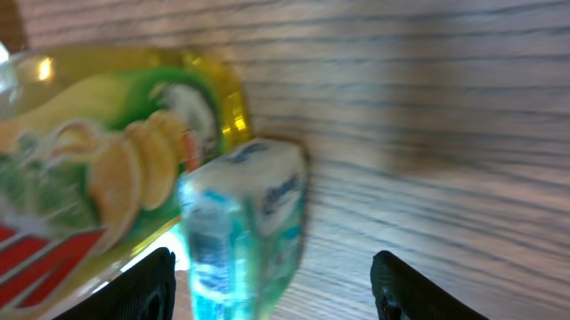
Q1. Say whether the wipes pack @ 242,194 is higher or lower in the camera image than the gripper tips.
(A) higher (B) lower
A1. (A)

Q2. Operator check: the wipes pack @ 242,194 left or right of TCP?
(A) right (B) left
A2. (B)

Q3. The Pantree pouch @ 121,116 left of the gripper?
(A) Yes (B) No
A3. (A)

